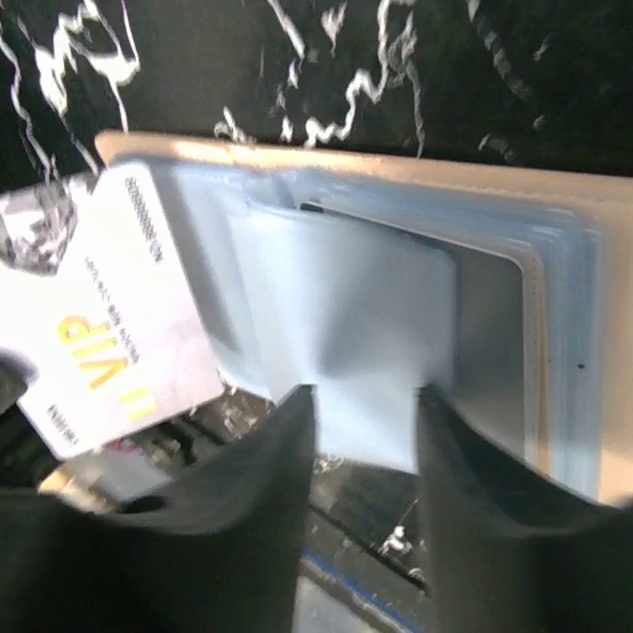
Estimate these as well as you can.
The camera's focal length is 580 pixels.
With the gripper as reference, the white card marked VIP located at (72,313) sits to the left.
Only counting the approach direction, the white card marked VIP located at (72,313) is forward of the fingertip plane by 1.8 cm.
